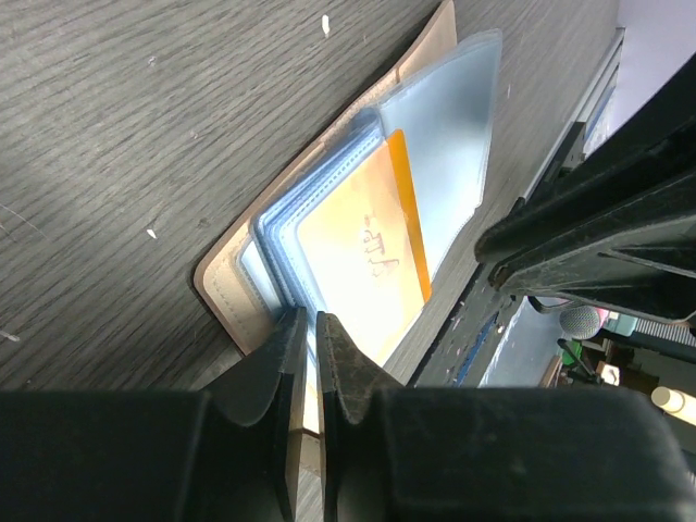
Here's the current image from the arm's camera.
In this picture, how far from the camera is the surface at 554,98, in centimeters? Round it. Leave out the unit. 39
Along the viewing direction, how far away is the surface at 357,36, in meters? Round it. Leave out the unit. 0.15
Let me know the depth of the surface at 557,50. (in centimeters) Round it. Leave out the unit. 36
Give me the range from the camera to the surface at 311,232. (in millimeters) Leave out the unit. 136
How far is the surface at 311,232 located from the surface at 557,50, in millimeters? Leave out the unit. 317
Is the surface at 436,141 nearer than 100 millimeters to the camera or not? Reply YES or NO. NO
